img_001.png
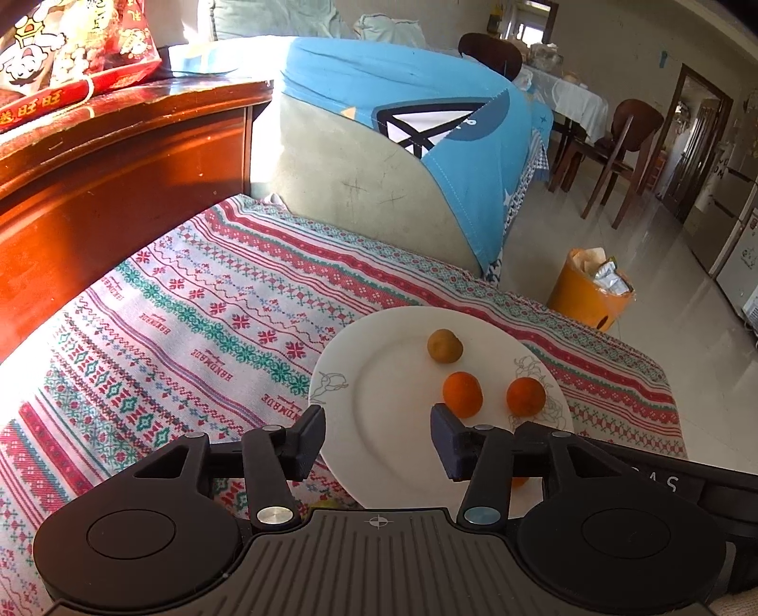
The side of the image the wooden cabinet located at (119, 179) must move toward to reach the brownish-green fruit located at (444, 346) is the right.
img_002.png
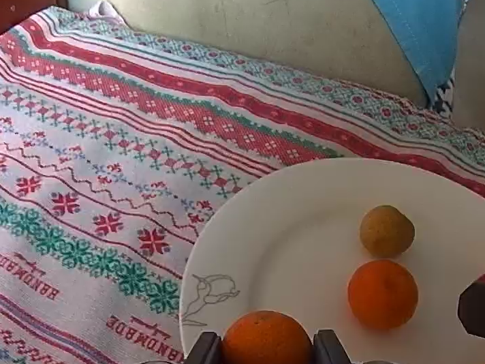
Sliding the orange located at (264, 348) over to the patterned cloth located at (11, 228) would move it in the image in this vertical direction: up.
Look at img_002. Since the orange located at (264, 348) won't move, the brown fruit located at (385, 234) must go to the left in the image to meet it.
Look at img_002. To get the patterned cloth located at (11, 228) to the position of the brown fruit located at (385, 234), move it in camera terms 0.187 meters right, 0.003 meters down and 0.010 meters forward.
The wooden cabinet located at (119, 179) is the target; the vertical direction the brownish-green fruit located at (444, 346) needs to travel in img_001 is up.
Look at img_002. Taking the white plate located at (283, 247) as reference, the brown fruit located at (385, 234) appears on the right side in the photo.
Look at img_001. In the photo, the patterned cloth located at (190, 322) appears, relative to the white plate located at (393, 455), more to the left.
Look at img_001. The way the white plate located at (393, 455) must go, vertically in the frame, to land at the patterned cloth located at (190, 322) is up.
